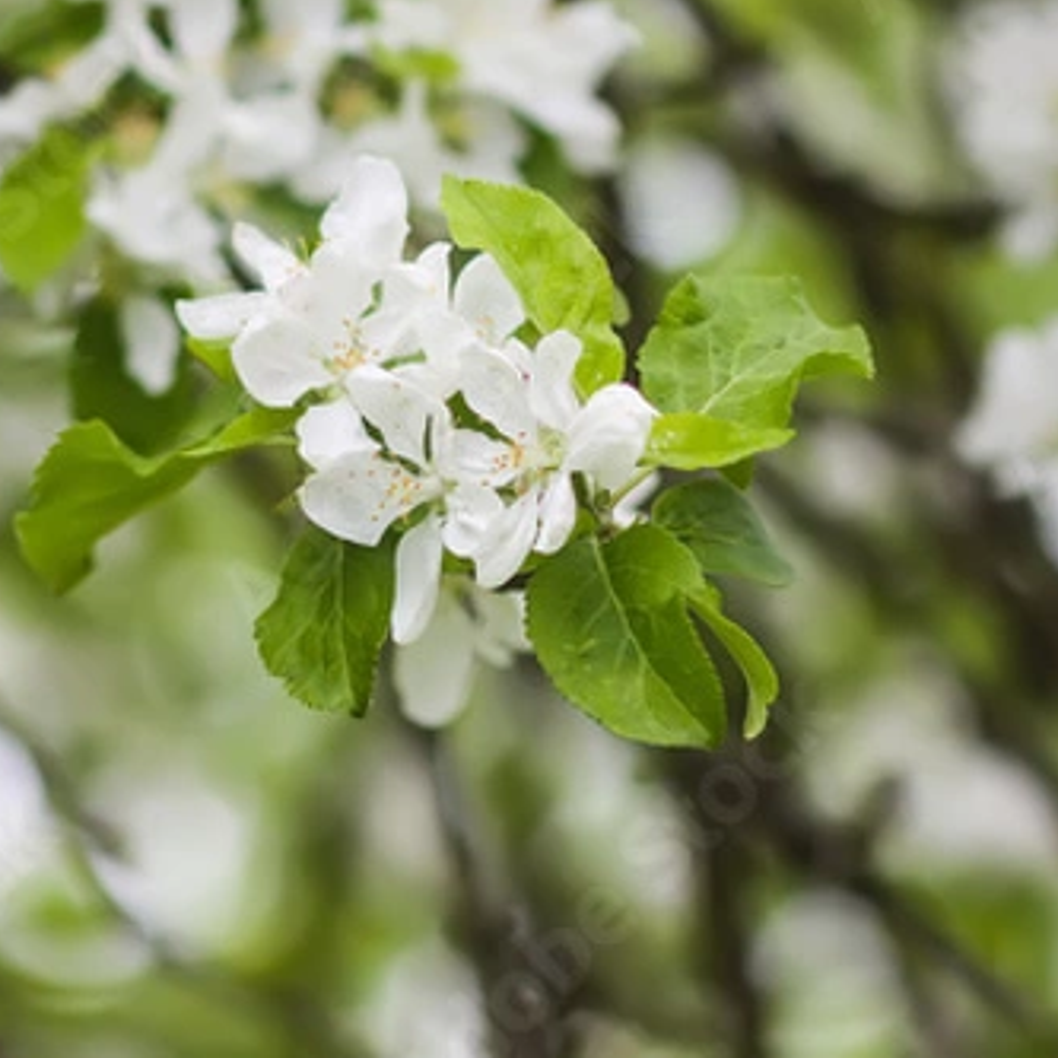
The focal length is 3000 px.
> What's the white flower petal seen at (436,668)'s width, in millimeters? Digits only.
12
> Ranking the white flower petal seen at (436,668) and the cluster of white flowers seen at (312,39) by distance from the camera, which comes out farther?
cluster of white flowers
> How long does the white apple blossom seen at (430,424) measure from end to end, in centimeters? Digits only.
6.3
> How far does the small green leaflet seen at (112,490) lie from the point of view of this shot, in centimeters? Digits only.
42.9
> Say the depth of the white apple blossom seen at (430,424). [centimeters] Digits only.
40.9
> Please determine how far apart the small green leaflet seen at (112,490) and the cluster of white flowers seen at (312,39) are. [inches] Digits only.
4.7
